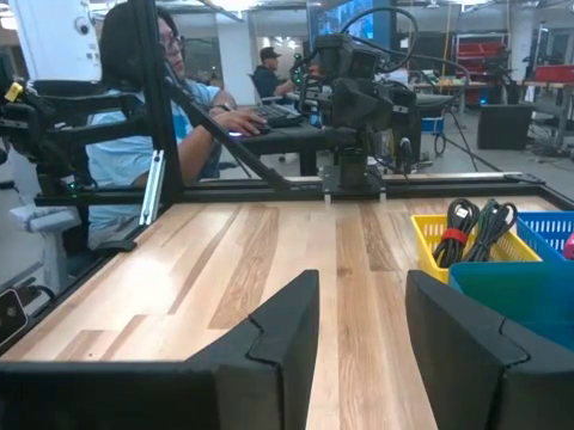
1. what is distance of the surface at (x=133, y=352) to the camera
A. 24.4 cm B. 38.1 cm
B
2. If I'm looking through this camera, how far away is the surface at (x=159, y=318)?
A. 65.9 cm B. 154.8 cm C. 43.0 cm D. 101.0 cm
C
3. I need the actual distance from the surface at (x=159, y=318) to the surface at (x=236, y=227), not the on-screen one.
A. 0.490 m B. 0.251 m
B
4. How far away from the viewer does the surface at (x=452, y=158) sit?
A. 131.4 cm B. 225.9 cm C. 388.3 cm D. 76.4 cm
C
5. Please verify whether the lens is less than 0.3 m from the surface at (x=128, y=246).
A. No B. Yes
A
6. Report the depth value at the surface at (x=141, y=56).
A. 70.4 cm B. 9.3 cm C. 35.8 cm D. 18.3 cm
A
